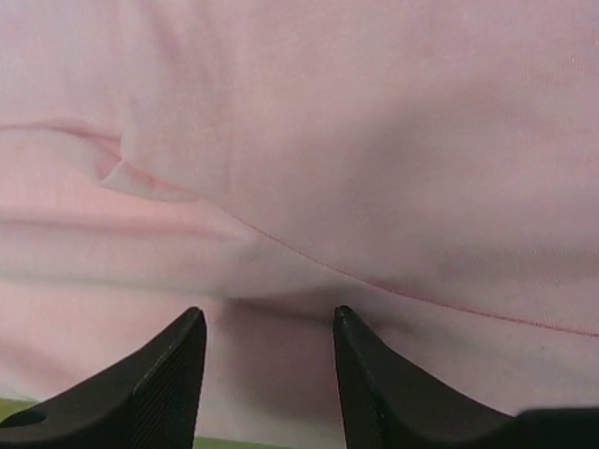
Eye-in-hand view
| depth separation the spot at pixel (x=477, y=194) to the spot at pixel (x=241, y=405) | 32 mm |
| distance the spot at pixel (x=197, y=0) to the spot at pixel (x=473, y=316) | 114 mm |
| the spot at pixel (x=197, y=0)/the spot at pixel (x=183, y=448) farther from lens | the spot at pixel (x=197, y=0) |
